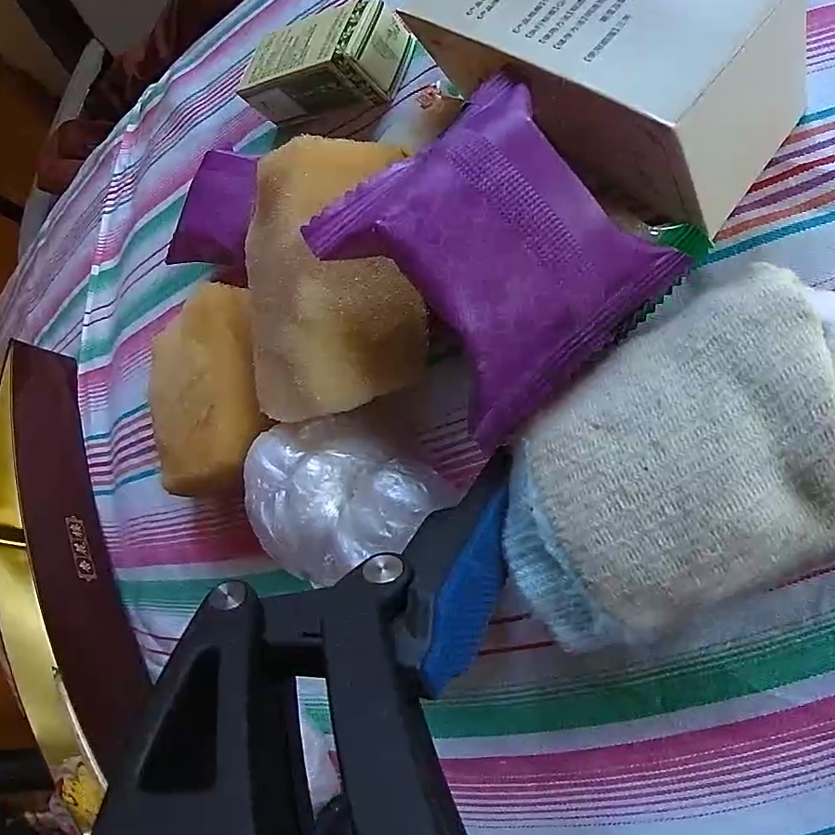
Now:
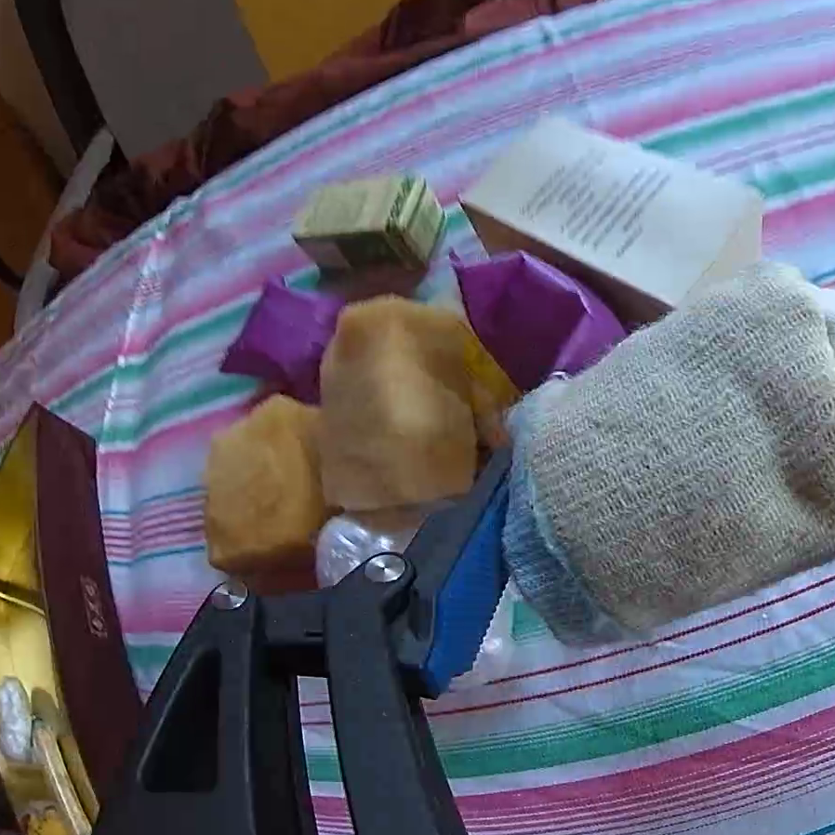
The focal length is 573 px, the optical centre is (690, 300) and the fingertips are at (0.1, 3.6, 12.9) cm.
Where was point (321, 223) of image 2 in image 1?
[266, 69]
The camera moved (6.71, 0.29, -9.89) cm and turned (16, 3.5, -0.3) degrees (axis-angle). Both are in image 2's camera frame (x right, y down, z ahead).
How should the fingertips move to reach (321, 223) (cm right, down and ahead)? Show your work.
In image 1: (266, 69)
Lens distortion: too large to triangulate
Depth ~ 25.3 cm
Right of the camera ~ -19.3 cm
Down from the camera ~ -4.0 cm
Offset = (right, down, depth) - fingertips = (-19.3, -4.0, 25.3) - (0.1, 3.6, 12.9) = (-19.4, -7.6, 12.4) cm
Between the fingers? no
